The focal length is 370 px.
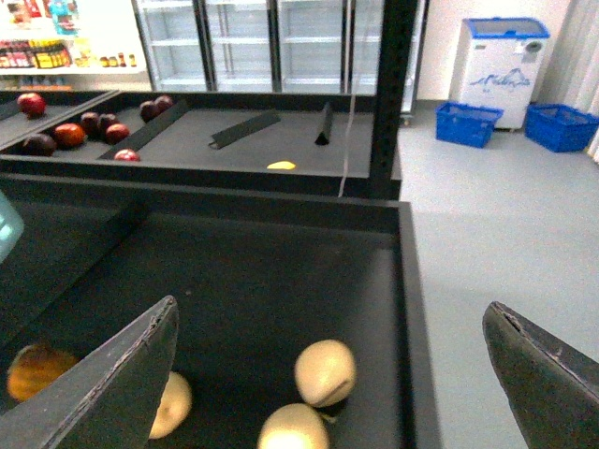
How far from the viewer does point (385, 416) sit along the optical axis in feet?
1.558

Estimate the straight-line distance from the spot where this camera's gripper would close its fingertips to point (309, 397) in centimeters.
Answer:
40.7

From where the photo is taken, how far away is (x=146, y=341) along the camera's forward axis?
8.0 centimetres

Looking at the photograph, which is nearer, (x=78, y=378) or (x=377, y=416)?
(x=78, y=378)

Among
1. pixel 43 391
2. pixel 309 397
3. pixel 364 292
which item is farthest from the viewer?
pixel 364 292

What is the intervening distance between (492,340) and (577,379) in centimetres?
2.6

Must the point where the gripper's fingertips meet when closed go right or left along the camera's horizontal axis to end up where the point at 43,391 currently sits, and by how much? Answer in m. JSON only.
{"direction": "left", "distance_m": 0.054}

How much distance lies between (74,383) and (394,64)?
28.83 inches

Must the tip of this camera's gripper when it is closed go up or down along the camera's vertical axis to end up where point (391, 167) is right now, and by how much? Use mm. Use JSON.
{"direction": "up", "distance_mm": 154}

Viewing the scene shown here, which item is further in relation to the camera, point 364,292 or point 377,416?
point 364,292

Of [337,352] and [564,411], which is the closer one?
[564,411]

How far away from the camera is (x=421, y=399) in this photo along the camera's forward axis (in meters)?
0.444

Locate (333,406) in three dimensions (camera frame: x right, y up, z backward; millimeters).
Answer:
(45, -233, -486)

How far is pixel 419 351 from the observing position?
502 millimetres

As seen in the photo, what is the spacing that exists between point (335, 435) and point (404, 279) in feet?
0.941

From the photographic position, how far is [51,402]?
6.4 cm

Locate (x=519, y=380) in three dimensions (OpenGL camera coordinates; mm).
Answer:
(51, -35, -85)

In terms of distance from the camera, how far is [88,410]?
64 millimetres

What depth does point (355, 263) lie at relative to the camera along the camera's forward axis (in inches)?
30.11

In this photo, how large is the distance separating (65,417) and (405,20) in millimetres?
736

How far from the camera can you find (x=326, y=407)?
48.1 cm

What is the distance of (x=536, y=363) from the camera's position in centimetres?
7.9

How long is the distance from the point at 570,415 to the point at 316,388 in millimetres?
423

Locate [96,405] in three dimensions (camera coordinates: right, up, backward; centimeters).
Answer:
(-3.6, -3.2, -6.6)

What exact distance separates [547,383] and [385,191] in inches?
30.60

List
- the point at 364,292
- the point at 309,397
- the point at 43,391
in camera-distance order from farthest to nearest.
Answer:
1. the point at 364,292
2. the point at 309,397
3. the point at 43,391

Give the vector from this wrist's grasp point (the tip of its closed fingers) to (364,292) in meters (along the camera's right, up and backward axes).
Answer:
(0.114, -0.096, -0.595)
